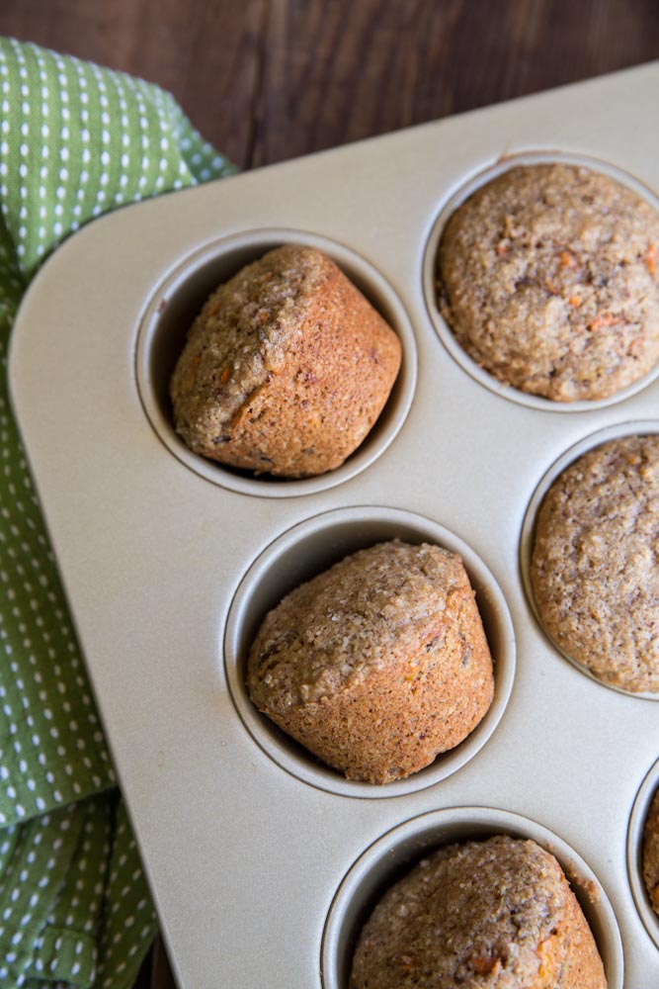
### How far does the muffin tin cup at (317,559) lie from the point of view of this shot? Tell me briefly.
Its depth is about 352 millimetres.

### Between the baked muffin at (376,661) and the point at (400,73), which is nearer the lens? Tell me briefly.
That's the baked muffin at (376,661).

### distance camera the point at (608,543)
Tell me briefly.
I'd say 333 millimetres.

